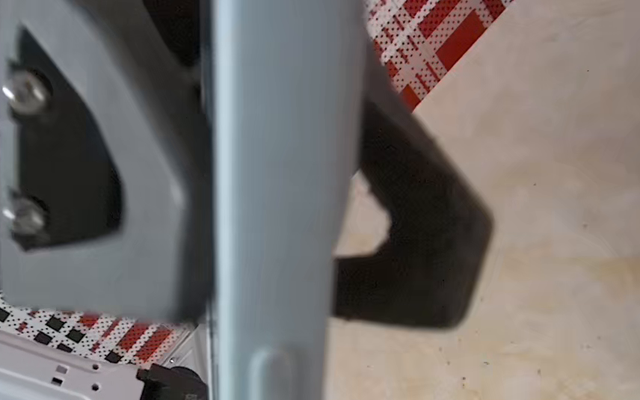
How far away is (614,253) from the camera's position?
38.2cm

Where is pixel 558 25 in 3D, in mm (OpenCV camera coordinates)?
(236, -158, 586)

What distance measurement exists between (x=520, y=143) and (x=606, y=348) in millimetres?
220

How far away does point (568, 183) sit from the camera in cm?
44.9

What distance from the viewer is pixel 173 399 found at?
392mm

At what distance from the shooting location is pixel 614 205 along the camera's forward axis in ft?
1.34

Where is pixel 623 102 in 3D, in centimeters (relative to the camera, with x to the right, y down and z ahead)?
(24.1, -6.8, 46.5)

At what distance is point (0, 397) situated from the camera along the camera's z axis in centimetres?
34.0

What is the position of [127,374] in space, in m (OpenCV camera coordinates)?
(-0.161, 0.137, 0.387)

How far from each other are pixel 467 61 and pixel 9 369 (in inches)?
22.91

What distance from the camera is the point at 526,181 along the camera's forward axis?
1.572 ft

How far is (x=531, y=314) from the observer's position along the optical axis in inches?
15.42

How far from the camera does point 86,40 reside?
0.07m

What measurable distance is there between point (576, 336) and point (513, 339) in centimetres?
4.2

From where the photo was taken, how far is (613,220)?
15.77 inches
